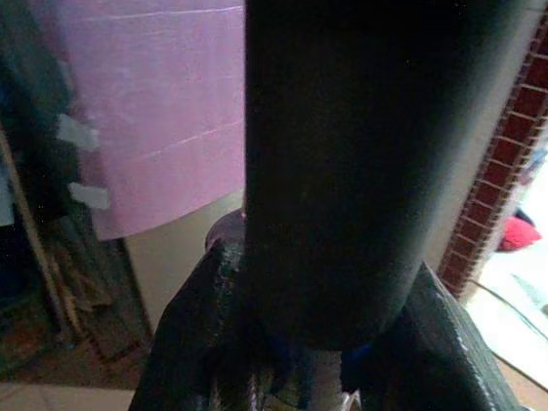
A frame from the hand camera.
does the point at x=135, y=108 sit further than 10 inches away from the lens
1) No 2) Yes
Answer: 2
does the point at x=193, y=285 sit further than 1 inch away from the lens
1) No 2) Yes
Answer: 2
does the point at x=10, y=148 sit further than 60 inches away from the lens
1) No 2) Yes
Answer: 1
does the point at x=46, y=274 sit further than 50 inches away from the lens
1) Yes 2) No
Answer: 2
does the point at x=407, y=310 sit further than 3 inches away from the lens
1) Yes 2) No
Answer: 2
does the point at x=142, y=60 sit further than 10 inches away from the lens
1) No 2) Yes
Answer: 2
